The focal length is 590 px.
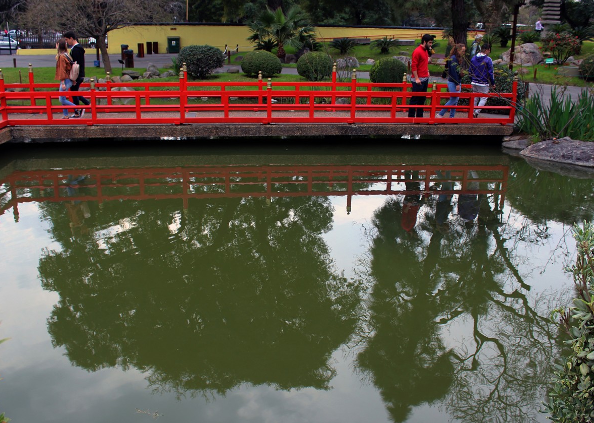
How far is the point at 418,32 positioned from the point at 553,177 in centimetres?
2222

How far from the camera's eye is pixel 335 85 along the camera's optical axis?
14.1m

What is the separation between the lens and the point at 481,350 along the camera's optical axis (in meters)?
5.19

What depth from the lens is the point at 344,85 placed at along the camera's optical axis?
47.4 feet

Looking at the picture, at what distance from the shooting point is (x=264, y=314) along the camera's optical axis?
566 centimetres

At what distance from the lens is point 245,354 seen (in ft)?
16.3

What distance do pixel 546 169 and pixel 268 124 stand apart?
5.60 meters

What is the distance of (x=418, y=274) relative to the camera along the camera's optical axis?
6.65 meters

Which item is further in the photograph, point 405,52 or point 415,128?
point 405,52

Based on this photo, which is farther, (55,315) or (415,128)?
(415,128)

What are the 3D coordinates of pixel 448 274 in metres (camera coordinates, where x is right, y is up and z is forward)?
(1.71, -0.71, 6.65)

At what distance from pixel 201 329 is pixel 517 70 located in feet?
36.1

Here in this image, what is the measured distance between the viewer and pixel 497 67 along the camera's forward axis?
15.0m

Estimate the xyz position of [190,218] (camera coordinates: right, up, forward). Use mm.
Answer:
(-1503, -99, 8271)

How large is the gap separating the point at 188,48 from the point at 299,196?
11.5m

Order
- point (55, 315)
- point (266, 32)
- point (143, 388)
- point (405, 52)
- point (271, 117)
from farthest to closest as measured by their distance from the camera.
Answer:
1. point (405, 52)
2. point (266, 32)
3. point (271, 117)
4. point (55, 315)
5. point (143, 388)

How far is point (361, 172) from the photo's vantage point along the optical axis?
10957mm

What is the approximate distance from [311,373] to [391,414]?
2.45 ft

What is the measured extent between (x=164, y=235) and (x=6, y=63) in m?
21.9

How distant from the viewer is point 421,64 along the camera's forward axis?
12175 millimetres

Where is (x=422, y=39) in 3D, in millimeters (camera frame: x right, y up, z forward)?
(2543, 3469, 11887)

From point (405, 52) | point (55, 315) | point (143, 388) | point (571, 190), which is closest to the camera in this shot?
point (143, 388)

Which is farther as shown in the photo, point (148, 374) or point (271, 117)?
point (271, 117)
